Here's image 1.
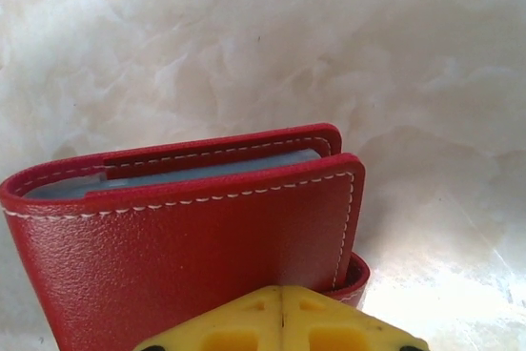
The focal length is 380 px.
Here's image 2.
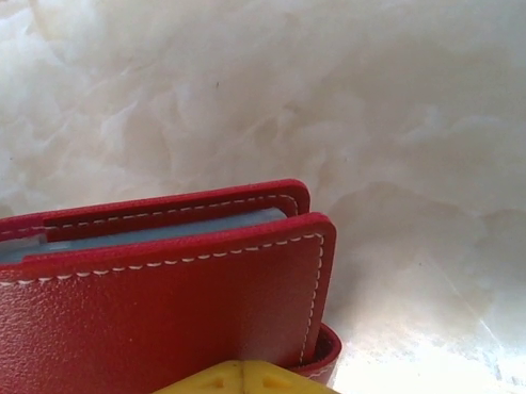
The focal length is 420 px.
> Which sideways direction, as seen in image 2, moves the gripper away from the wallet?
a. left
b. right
b.
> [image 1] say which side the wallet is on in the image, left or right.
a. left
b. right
a.
